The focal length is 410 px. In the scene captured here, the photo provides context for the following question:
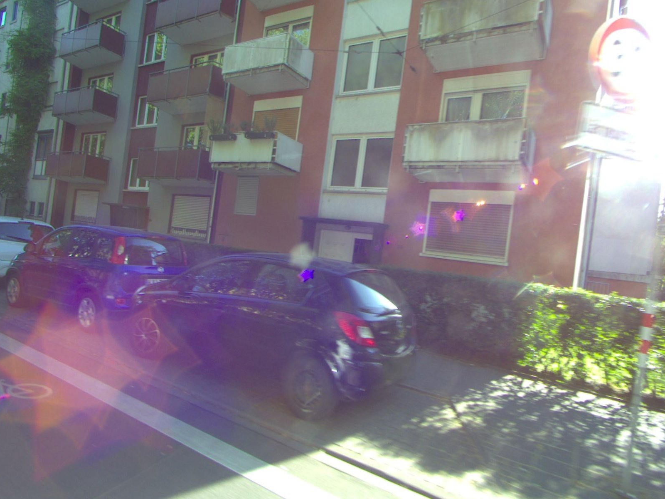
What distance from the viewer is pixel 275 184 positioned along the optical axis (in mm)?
13213

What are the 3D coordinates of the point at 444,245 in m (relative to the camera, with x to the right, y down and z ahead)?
(2.79, -0.09, 10.05)

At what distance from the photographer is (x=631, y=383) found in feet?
18.3

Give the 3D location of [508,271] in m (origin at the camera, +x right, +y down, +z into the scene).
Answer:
(3.99, 0.47, 9.13)

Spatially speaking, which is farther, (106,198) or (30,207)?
(30,207)

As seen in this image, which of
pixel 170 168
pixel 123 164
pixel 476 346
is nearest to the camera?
pixel 476 346

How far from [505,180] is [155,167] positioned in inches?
485

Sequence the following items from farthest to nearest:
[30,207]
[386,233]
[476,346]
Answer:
[30,207] → [386,233] → [476,346]

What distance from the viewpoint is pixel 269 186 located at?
13355 mm

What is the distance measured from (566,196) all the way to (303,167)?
7.26m

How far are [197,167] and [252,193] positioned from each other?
2.24 meters

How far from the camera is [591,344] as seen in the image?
569 cm

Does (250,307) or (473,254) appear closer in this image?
(250,307)

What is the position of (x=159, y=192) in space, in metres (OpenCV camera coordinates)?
(-7.11, -2.24, 17.27)

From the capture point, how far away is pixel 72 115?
19673 mm

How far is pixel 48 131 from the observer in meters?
22.0

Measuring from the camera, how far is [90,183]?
2009 cm

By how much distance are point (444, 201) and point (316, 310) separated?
7.20 meters

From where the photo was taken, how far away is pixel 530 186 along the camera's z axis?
902cm

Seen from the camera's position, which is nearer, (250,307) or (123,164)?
(250,307)

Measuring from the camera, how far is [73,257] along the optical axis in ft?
21.2

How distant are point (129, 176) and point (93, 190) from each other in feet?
8.16

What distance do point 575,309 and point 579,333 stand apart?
33 cm
